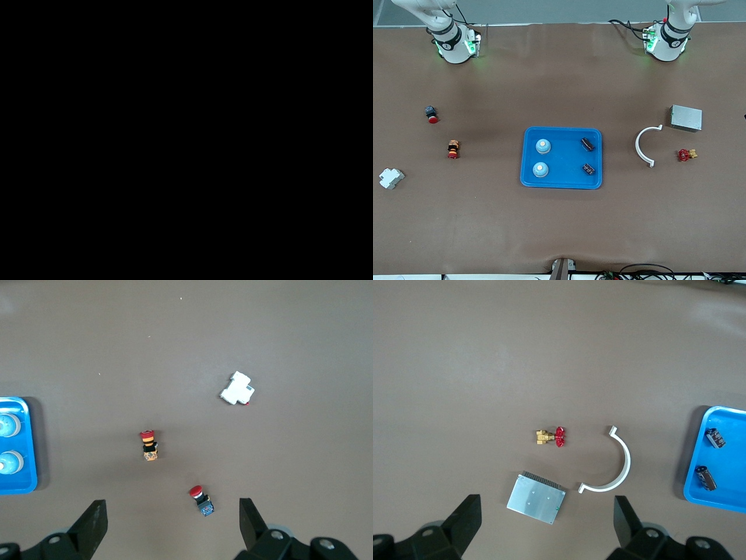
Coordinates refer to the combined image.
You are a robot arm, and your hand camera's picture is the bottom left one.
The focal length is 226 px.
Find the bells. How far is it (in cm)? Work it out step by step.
Pixel: (8, 425)
Opposite edges: (10, 414), (10, 436)
Apparent size = 436 - 414 = 22 px
Physical size: about 5.9 cm
Distance = focal length * physical size / apparent size = 226 * 5.9 / 22 = 60.6 cm
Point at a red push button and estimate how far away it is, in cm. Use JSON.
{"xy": [200, 499], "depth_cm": 61.3}
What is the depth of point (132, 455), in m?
0.627
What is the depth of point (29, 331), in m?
0.595
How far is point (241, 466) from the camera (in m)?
0.628
